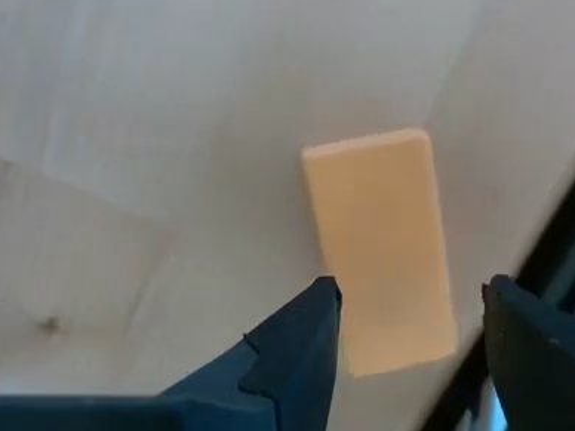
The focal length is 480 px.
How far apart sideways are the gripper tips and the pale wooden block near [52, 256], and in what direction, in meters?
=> 0.093 left
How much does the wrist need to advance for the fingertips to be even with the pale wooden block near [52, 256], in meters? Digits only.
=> 0.021
